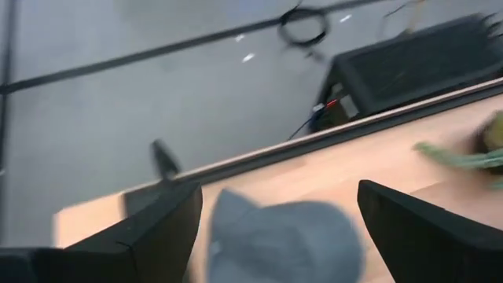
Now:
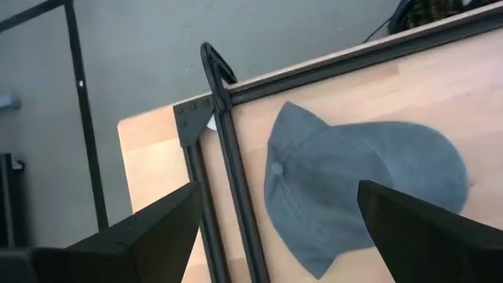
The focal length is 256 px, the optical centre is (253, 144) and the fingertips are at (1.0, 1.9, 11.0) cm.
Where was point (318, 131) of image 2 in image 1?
[248, 211]
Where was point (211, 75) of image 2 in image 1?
[160, 167]
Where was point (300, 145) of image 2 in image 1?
[235, 224]
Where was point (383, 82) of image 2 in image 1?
[296, 172]
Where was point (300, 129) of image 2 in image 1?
[234, 211]
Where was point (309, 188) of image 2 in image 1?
[244, 261]
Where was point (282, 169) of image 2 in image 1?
[221, 246]
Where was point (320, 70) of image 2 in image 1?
[249, 163]
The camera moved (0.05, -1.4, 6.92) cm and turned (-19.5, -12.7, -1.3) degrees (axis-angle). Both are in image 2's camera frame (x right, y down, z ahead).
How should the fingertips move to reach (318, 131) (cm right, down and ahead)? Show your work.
In image 1: (248, 211)
Lens distortion: small, but the point shifts too little to triangulate reliably
Estimated depth ≈ 27.2 cm
Right of the camera = (x - centre x) · depth / focal length = (318 - 253) · 27.2 / 256 = 6.9 cm
Down from the camera = (y - centre y) · depth / focal length = (131 - 144) · 27.2 / 256 = -1.4 cm
From the fingertips = (right, down, depth) - fingertips = (6.9, -1.4, 27.2) - (1.0, 1.9, 11.0) = (5.9, -3.3, 16.2) cm
If I closed now, would that point be between the fingertips? no
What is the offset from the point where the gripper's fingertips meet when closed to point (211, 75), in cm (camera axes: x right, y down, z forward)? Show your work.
In image 1: (160, 167)
Lens distortion: small
Without the rotation = (160, 167) rotated by (19.5, 12.7, 1.3) degrees = (220, 78)
Disparity in x = 220 - 211 = 9 px, too small to triangulate
Estimated depth ≈ 31.7 cm
Right of the camera = (x - centre x) · depth / focal length = (211 - 253) · 31.7 / 256 = -5.2 cm
Down from the camera = (y - centre y) · depth / focal length = (75 - 144) · 31.7 / 256 = -8.5 cm
From the fingertips = (right, down, depth) - fingertips = (-5.2, -8.5, 31.7) - (1.0, 1.9, 11.0) = (-6.2, -10.4, 20.7) cm
If I closed now, would that point be between the fingertips? no
